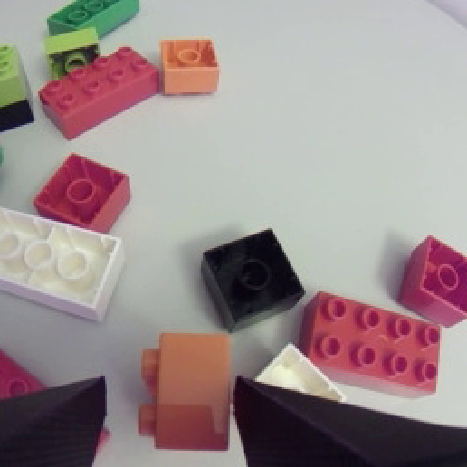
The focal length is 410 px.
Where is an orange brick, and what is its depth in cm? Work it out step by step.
Position in the image: (185, 366)
Edge pixels: (184, 333), (184, 447)
Apparent size = 447 − 333 = 114 px
Physical size ≈ 3.8 cm
Distance from the camera = focal length × physical size / apparent size = 410 × 3.8 / 114 = 13.7 cm
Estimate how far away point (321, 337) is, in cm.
15.6
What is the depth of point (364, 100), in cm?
23.5
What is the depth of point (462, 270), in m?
0.169
